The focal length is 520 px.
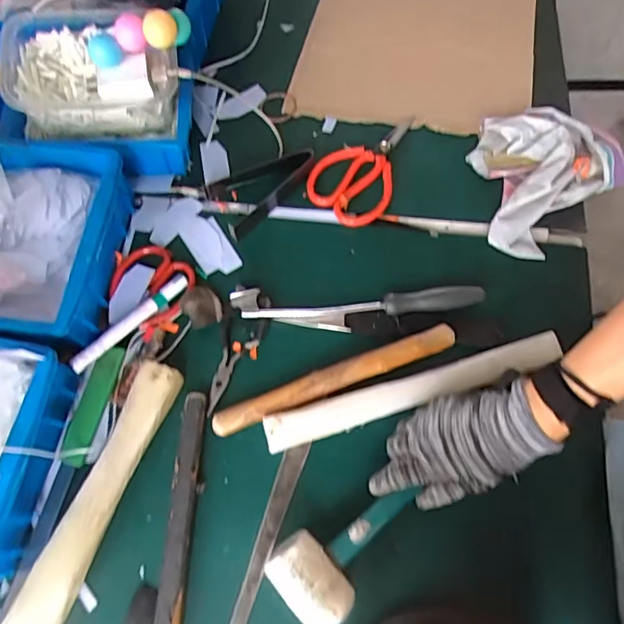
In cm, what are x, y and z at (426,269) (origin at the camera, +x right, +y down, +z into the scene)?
(12.7, -4.7, 57.6)

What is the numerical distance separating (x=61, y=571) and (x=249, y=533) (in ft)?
0.534

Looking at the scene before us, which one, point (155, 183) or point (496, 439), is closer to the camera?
point (496, 439)

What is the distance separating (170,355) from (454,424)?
28.1 centimetres

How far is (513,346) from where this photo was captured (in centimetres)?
51.7

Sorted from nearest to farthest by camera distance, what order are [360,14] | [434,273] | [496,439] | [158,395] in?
[496,439]
[158,395]
[434,273]
[360,14]

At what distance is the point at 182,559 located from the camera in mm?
453

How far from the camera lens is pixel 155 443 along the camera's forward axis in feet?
1.660

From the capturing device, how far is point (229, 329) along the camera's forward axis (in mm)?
532

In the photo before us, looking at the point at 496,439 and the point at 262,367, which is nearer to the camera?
the point at 496,439

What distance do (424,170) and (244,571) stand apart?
1.545ft

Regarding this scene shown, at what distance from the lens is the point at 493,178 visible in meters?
0.605

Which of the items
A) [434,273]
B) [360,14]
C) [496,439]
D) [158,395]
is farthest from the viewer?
[360,14]

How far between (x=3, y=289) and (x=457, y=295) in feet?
1.469

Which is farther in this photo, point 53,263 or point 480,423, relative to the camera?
point 53,263

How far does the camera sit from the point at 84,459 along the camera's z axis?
1.611 ft

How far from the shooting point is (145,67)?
0.506 m

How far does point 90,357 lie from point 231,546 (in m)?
0.226

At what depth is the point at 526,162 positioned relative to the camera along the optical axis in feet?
1.976

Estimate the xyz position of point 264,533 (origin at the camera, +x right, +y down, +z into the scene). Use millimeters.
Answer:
(-43, 201, 471)

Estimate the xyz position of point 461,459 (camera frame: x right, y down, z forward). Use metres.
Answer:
(0.126, 0.125, 0.437)

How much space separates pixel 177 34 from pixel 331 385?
371 millimetres

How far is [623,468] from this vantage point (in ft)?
1.533
